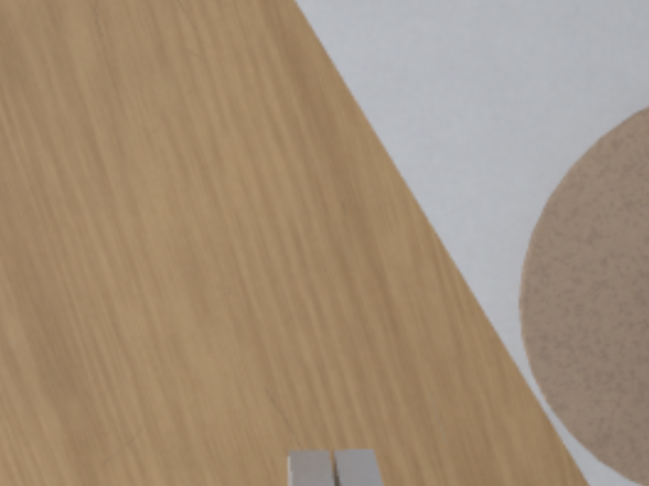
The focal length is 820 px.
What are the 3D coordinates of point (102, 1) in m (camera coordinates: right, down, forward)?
(-0.048, -0.052, 0.175)

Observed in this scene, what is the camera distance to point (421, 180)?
0.18 meters

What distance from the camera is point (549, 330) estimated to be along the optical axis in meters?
0.18

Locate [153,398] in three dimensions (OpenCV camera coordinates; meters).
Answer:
(-0.040, 0.036, 0.186)

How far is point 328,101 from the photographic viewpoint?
0.18m

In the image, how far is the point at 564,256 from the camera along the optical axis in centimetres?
17.7

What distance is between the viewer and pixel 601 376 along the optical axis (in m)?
0.18

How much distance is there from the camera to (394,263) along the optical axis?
7.16 inches

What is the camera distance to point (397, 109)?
0.582 feet

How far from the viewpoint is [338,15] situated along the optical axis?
0.575 feet

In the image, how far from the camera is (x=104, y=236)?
0.18 meters

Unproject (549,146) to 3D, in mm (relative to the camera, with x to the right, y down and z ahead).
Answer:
(47, -20, 178)
